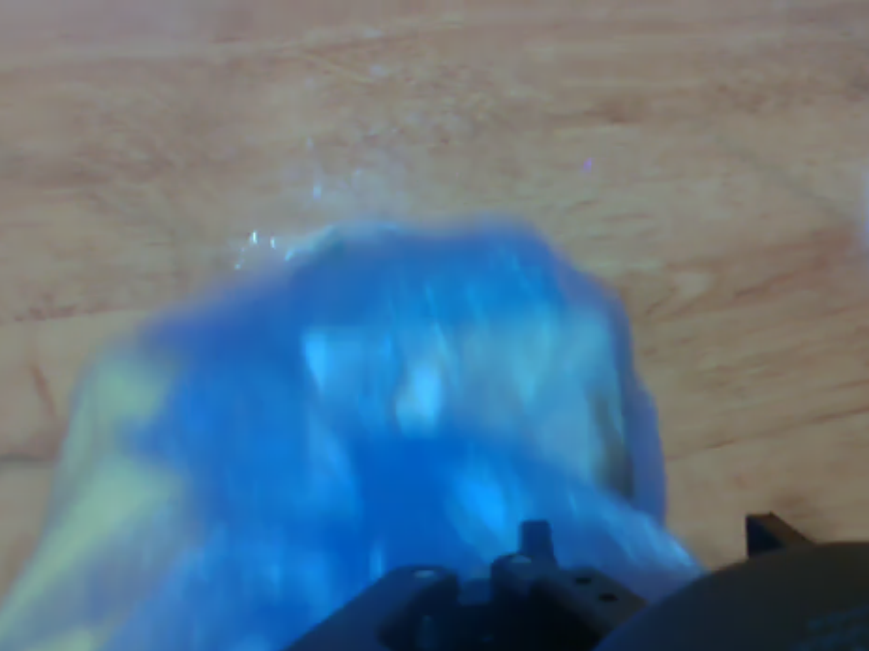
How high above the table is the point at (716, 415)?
0.0 cm
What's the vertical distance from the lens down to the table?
35.3 cm
